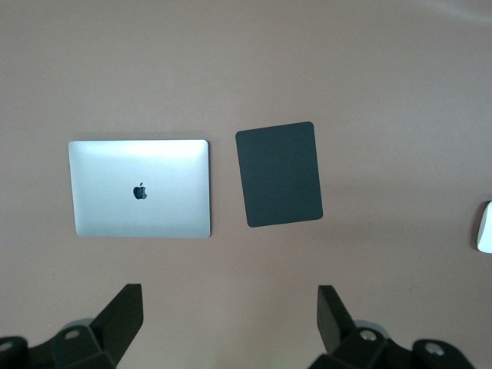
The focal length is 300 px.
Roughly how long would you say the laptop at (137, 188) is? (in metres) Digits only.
0.303
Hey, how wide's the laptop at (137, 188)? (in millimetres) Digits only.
209
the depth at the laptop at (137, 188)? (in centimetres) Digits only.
64.5
